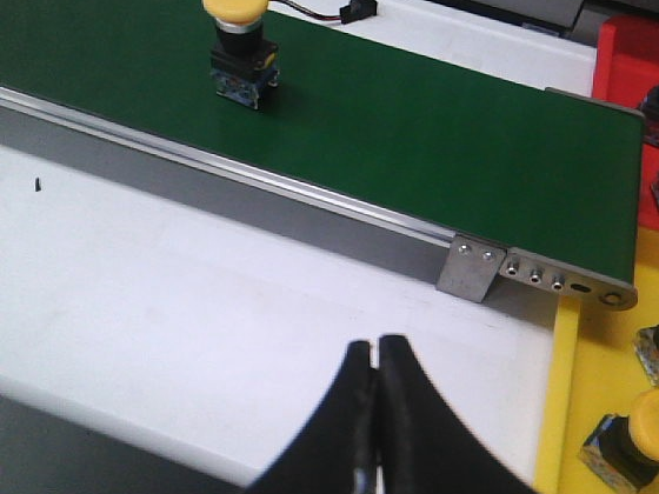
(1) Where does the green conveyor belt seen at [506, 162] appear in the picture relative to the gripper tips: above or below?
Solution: above
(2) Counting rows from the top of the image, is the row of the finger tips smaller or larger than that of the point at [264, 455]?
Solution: smaller
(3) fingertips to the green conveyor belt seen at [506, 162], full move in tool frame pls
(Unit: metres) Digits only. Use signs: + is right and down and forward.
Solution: +0.085, +0.027, +0.283
